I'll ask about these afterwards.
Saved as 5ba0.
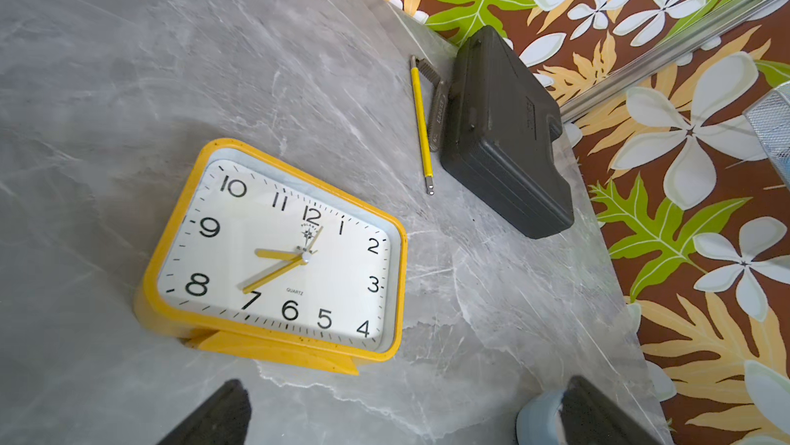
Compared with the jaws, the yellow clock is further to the left in the image.
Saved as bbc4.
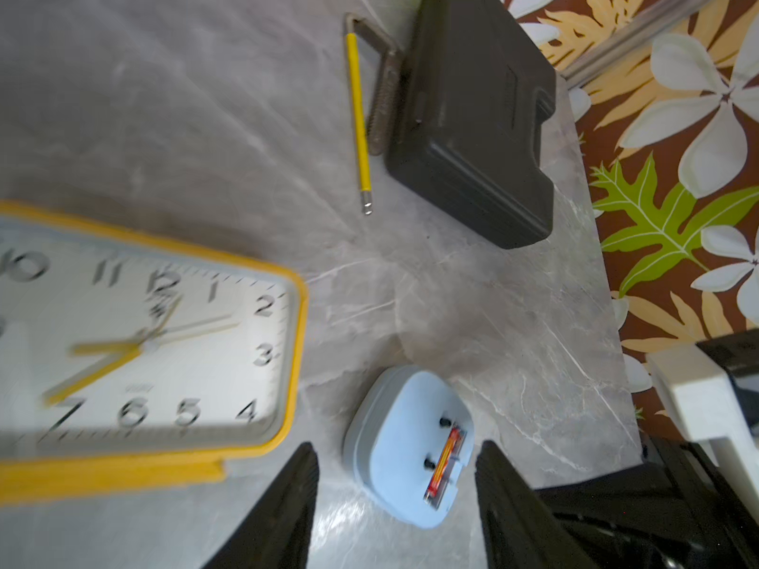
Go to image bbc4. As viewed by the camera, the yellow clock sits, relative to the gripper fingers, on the left.
